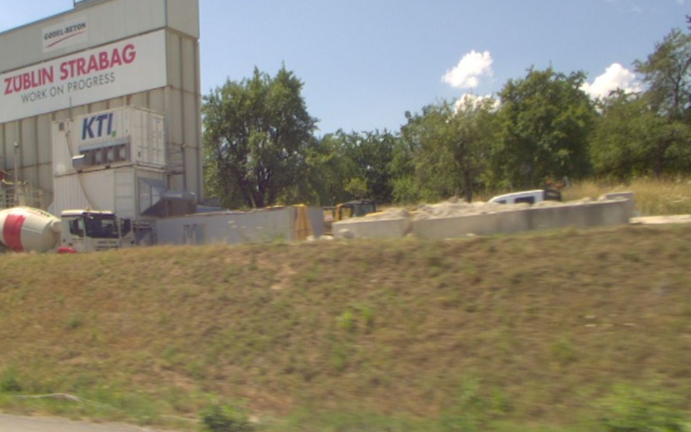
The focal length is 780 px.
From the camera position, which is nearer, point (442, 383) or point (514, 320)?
point (442, 383)

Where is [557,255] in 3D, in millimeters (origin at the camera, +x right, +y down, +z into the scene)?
(3388, 645, 13276)

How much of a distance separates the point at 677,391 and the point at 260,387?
575 cm

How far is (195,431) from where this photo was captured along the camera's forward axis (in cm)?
929

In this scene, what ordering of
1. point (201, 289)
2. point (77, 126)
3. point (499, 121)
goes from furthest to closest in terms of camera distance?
point (499, 121) > point (77, 126) > point (201, 289)

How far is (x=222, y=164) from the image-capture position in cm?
5106

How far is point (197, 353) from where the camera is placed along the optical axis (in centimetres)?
1322

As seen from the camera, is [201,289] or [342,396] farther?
[201,289]

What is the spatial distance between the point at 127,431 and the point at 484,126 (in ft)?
137

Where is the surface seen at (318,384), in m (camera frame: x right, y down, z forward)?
(-0.43, 2.48, 11.82)

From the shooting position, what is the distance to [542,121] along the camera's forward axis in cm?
5440

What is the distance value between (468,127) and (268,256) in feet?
111

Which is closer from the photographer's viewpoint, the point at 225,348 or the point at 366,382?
the point at 366,382

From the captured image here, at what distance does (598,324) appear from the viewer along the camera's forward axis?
11637mm

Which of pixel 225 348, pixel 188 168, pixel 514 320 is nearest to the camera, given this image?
pixel 514 320

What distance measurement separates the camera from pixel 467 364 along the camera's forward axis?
1139 centimetres

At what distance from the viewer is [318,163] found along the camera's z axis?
4943 cm

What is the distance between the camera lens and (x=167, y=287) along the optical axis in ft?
50.4

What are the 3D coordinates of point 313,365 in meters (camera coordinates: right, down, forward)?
(-0.53, 2.29, 12.33)

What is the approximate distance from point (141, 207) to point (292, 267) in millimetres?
25471

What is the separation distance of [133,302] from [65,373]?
2363mm

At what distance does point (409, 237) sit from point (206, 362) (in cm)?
624

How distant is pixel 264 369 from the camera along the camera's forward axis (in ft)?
40.8
